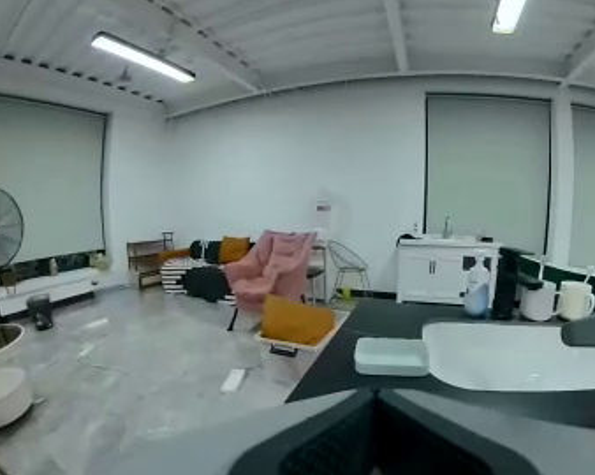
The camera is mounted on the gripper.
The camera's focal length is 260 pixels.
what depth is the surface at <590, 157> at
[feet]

Close to 6.2 feet.

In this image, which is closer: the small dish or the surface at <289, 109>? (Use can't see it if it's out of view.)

Going with the small dish.

